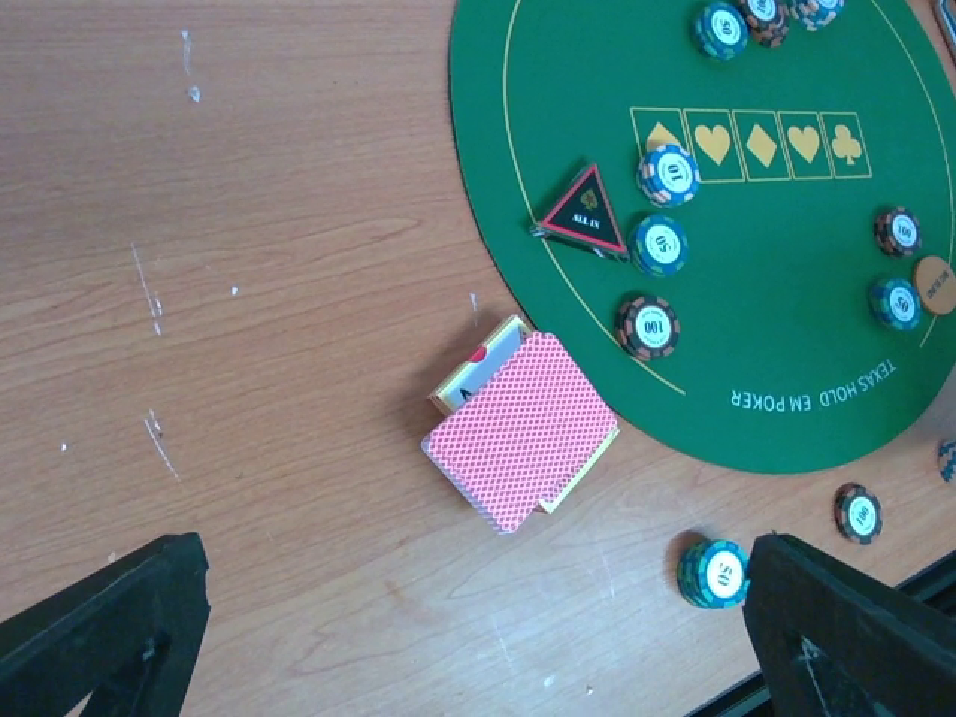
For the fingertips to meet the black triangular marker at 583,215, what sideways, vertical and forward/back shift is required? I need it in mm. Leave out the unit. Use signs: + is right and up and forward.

65, 2, 291

